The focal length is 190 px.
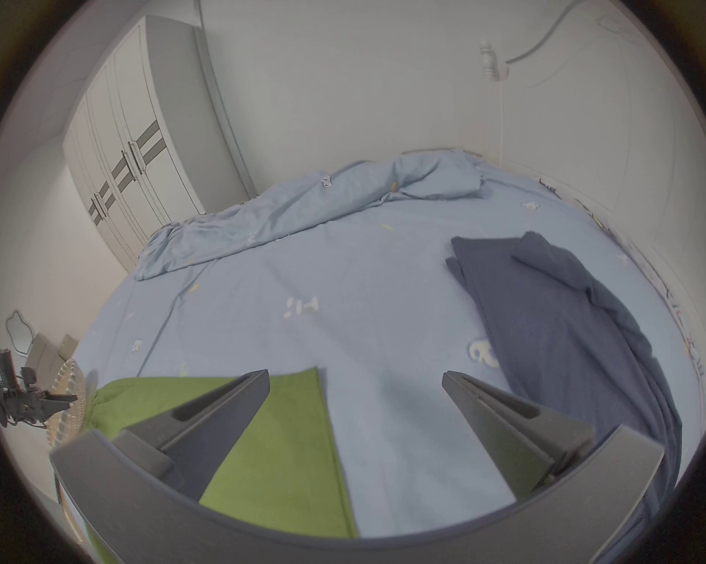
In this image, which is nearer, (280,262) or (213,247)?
(280,262)

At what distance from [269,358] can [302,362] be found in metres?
0.042

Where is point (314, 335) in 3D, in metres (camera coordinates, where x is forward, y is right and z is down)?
(0.208, -0.043, 0.059)

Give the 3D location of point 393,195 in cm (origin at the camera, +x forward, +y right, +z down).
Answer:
(45.3, 10.5, -22.1)

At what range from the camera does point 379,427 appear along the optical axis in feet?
0.419

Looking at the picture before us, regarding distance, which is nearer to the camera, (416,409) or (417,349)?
(416,409)

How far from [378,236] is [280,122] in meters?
1.281

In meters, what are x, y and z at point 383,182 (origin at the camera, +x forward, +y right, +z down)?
(0.438, 0.078, -0.250)

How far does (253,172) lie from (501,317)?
5.327 feet

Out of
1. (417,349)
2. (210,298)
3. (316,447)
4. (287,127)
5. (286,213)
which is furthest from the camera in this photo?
(287,127)

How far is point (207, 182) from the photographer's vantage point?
90.2cm

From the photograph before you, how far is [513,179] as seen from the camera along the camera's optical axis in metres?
0.442

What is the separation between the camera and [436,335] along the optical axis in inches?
6.98

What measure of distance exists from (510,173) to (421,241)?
55.2 centimetres

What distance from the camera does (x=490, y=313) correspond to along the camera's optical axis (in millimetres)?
170

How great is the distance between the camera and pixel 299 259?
33.2 cm

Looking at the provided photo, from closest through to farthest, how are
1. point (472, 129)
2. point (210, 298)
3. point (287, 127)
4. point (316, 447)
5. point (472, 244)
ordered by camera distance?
point (316, 447)
point (472, 244)
point (210, 298)
point (472, 129)
point (287, 127)

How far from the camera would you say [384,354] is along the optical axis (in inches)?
6.90

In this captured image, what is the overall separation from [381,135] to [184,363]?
1425mm

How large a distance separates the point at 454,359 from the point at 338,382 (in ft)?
0.356

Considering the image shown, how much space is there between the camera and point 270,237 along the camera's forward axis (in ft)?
1.365

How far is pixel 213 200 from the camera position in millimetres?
955

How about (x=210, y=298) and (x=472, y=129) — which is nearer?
(x=210, y=298)
